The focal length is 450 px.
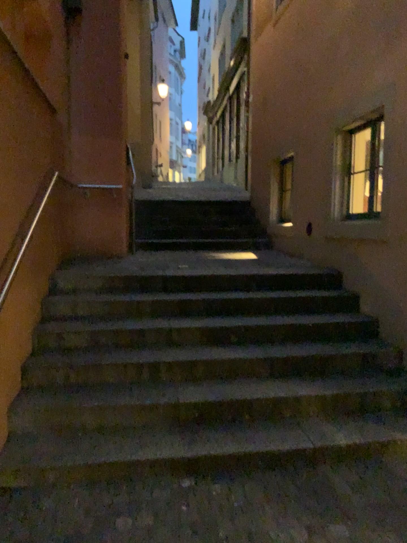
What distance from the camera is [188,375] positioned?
10.5 ft

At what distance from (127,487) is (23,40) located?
3688 mm

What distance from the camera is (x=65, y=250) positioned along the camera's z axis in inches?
183

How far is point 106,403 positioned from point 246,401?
887mm

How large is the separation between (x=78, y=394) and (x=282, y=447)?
130 cm

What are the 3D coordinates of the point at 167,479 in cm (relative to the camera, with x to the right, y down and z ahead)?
(-19, 116, 246)

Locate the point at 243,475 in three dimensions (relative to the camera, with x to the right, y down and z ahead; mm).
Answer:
(232, 1179, 2549)

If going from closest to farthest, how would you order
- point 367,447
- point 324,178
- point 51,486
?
point 51,486, point 367,447, point 324,178

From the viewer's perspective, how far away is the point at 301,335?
369 centimetres

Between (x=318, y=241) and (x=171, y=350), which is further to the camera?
(x=318, y=241)

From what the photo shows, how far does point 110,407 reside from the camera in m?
2.77

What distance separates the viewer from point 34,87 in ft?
11.2

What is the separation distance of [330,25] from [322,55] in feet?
0.93

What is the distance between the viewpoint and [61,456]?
248cm

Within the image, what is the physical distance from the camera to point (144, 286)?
4125 millimetres

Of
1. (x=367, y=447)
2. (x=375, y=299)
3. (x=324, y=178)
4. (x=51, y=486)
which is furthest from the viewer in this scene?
(x=324, y=178)

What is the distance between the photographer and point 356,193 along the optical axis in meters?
4.30

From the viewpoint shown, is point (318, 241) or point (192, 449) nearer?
point (192, 449)

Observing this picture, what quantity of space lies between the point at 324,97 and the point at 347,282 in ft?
6.46

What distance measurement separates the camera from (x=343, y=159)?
4.52 metres

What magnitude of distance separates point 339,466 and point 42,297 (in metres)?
2.57

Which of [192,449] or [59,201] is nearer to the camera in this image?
[192,449]

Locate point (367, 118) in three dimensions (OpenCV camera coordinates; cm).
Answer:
(143, -128, 394)
